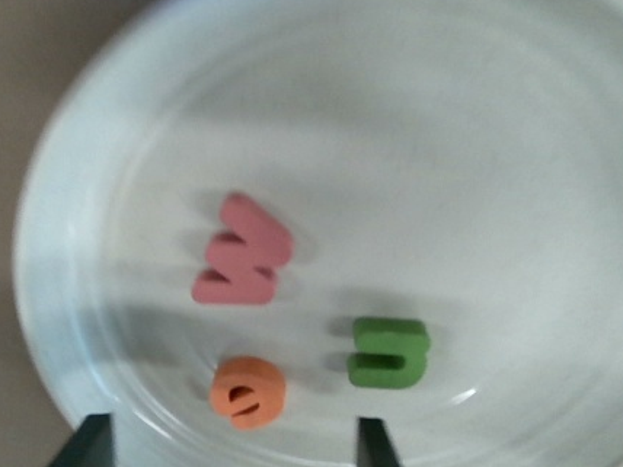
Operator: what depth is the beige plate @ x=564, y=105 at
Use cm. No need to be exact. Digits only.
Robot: 15
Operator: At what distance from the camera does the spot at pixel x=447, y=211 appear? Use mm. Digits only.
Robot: 165
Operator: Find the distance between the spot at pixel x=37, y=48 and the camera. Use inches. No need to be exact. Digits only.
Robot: 6
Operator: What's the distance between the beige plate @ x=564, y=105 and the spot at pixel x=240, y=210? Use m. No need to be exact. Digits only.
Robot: 0.09
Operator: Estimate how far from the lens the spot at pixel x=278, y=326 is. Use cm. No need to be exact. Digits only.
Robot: 18
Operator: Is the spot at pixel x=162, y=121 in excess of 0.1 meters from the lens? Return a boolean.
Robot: True
